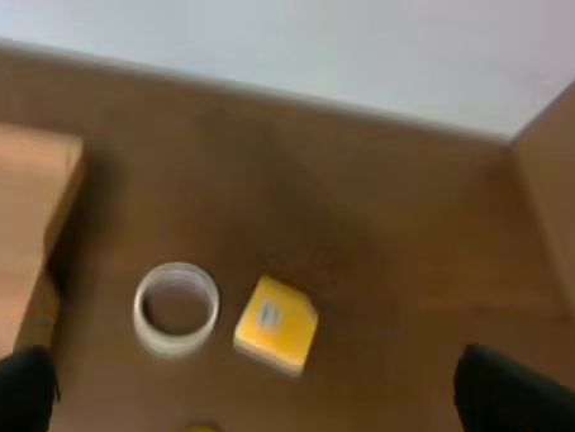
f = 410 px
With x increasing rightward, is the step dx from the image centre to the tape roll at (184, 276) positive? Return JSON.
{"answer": "no"}
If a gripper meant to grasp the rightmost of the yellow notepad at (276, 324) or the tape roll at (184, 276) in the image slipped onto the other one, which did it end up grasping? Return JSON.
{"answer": "the tape roll"}
